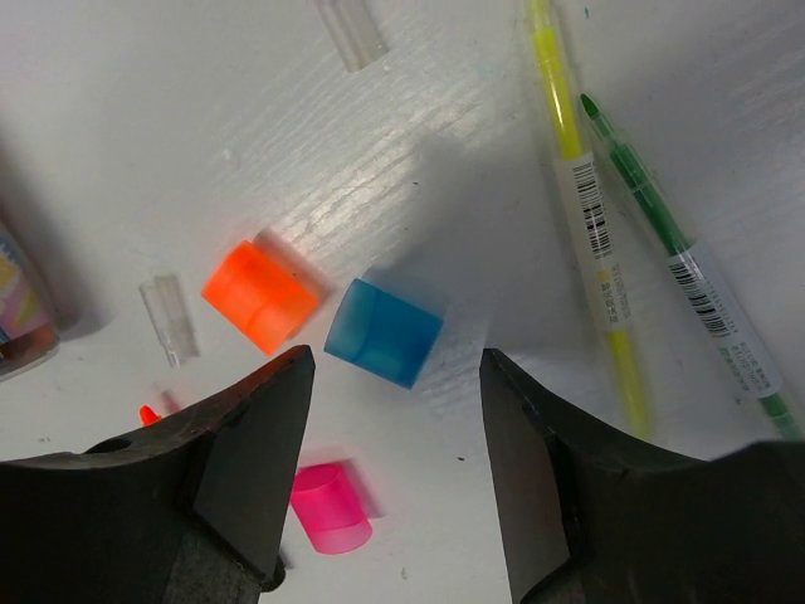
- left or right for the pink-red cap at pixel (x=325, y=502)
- Left.
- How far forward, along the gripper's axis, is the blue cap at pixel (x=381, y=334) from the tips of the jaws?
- 8 mm.
